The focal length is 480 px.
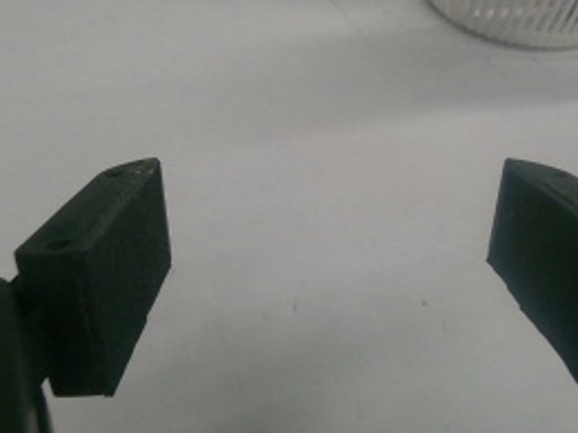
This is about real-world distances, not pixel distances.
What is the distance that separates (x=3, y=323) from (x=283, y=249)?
0.10m

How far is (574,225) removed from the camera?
8.3 cm

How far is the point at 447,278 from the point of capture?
162 mm

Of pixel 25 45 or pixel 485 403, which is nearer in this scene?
pixel 485 403

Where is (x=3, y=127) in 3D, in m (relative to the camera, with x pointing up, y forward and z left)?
(0.035, 0.192, 0.111)

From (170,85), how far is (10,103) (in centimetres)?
6.5

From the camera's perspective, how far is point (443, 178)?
196 millimetres

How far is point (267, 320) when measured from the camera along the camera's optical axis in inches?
5.70

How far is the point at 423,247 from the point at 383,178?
1.40 inches

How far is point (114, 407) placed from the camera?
124 millimetres

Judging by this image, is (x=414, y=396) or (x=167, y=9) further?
(x=167, y=9)

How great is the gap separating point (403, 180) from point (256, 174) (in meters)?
0.06

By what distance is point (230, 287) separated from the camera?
5.98 inches

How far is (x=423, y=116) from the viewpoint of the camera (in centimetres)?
22.3

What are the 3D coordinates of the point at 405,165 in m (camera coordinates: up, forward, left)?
(0.021, 0.199, -0.049)

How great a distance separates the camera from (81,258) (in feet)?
0.24

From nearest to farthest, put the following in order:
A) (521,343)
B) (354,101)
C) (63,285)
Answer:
(63,285)
(521,343)
(354,101)

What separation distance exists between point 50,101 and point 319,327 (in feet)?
0.49

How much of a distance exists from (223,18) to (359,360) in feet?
0.68

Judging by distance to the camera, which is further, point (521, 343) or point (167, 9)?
point (167, 9)

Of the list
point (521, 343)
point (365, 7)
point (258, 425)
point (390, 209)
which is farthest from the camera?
point (365, 7)

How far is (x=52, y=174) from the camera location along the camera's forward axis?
0.18 meters

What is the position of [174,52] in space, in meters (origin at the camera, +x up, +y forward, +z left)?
(0.081, 0.241, 0.056)
